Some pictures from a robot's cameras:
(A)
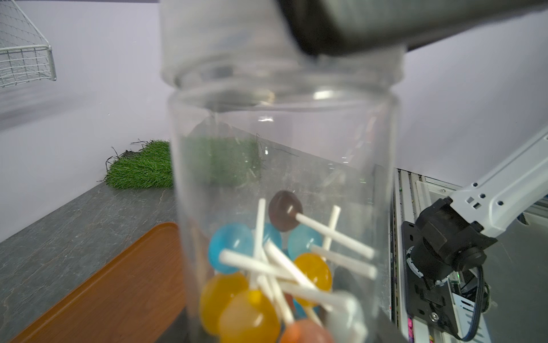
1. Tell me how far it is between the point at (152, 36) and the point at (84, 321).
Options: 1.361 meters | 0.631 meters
0.631 meters
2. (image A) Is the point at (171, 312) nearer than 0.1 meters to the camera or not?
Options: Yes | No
No
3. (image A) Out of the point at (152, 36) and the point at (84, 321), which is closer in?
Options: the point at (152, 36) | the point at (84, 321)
the point at (84, 321)
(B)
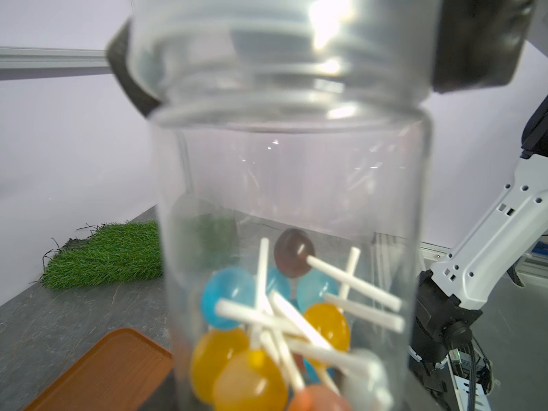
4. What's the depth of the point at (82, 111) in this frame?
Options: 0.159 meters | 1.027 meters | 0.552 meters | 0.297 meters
0.552 meters
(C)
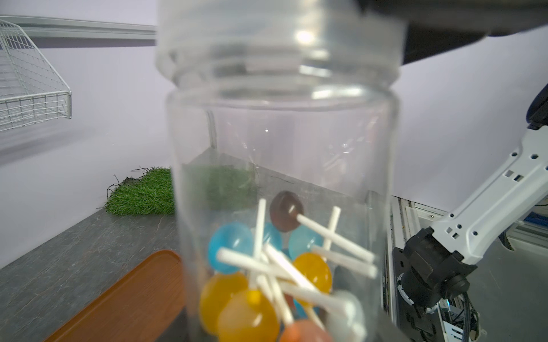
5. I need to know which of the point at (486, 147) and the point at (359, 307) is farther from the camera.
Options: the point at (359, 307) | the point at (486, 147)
the point at (486, 147)
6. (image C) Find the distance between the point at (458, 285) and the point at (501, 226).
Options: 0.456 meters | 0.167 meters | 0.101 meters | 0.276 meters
0.101 meters
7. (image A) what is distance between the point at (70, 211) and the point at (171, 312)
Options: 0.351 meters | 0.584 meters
0.351 meters
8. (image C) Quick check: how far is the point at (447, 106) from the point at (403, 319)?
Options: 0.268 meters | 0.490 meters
0.490 meters
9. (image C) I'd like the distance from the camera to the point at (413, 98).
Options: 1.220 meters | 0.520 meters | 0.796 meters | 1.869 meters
0.520 meters
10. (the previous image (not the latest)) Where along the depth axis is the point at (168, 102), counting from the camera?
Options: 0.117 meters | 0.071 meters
0.117 meters
